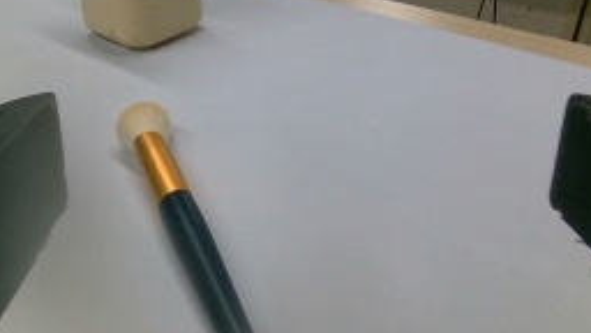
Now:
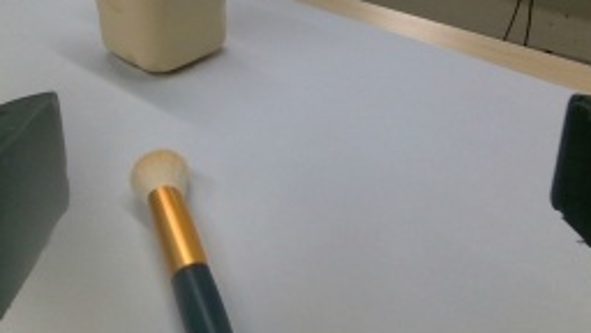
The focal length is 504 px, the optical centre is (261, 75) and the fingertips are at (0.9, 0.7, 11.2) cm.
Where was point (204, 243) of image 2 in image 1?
[188, 180]
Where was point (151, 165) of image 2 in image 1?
[135, 115]
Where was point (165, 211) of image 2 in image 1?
[150, 152]
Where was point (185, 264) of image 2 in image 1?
[170, 191]
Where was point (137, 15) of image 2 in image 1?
out of view
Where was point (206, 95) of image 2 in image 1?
[187, 67]
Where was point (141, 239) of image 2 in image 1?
[130, 183]
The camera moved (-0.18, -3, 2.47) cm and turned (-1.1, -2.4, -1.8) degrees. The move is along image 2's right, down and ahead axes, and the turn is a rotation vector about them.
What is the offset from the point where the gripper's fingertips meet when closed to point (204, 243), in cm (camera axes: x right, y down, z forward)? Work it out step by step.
Match in image 1: (188, 180)
Lens distortion: small
Without the rotation = (188, 180) rotated by (1.1, 2.4, 1.8) degrees = (207, 167)
Parallax in y = 167 − 243 = -76 px
Pixels from centre = 167 − 75 = 92 px
Depth = (focal length × move down − pixels from centre × move ahead) ÷ parallax = (504 × (-3) − 92 × 2.47) ÷ (-76) = (-1512 − 227.24) ÷ (-76) = -1739.24 ÷ (-76) = 22.9 cm
Right of the camera = (x − centre x) × depth ÷ focal length = (204 − 261) × 22.9 ÷ 504 = -2.6 cm
Down from the camera = (y − centre y) × depth ÷ focal length = (243 − 75) × 22.9 ÷ 504 = 7.6 cm
From the fingertips = (right, down, depth) − fingertips = (-2.6, 7.6, 22.9) − (0.9, 0.7, 11.2) = (-3.5, 6.9, 11.7) cm
Between the fingers? no
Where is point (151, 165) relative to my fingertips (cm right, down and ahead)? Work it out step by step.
Match in image 1: (135, 115)
Lens distortion: small
Without the rotation = (135, 115) rotated by (1.1, 2.4, 1.8) degrees = (156, 101)
Parallax in y = 101 − 165 = -64 px
Pixels from centre = 101 − 75 = 26 px
Depth = (focal length × move down − pixels from centre × move ahead) ÷ parallax = (504 × (-3) − 26 × 2.47) ÷ (-64) = (-1512 − 64.22) ÷ (-64) = -1576.22 ÷ (-64) = 24.6 cm
Right of the camera = (x − centre x) × depth ÷ focal length = (151 − 261) × 24.6 ÷ 504 = -5.4 cm
Down from the camera = (y − centre y) × depth ÷ focal length = (165 − 75) × 24.6 ÷ 504 = 4.4 cm
From the fingertips = (right, down, depth) − fingertips = (-5.4, 4.4, 24.6) − (0.9, 0.7, 11.2) = (-6.3, 3.7, 13.4) cm
Between the fingers? no
